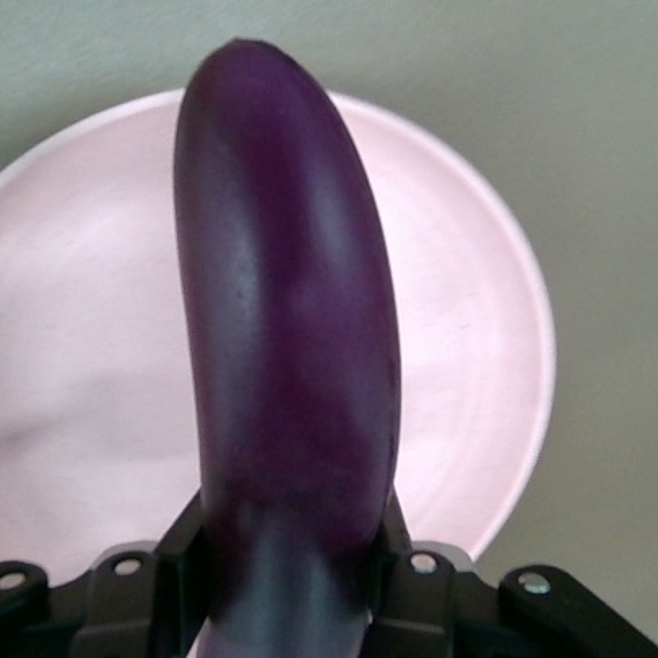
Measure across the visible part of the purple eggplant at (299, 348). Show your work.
Physical size ≈ 3.7 cm
Endpoints: (191, 354), (397, 343)
Apparent size = √((397 − 191)² + (354 − 343)²) = 206 px
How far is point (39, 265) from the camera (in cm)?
17.6
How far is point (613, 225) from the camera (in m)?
0.237
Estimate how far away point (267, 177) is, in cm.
9.9
